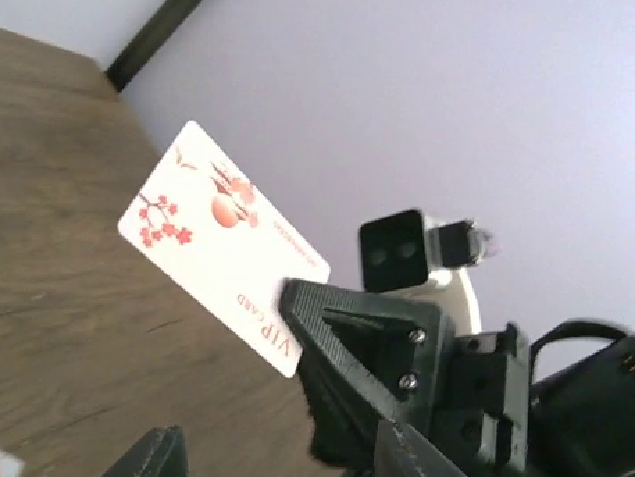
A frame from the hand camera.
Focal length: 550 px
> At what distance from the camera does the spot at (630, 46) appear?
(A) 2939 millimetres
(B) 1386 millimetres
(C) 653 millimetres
(C)
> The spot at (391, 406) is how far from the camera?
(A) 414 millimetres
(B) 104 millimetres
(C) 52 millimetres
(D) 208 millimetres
(D)
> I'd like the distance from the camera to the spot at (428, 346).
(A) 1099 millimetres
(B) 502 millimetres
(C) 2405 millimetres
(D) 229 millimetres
(D)
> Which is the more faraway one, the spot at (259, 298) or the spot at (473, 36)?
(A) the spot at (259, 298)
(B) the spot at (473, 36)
(B)
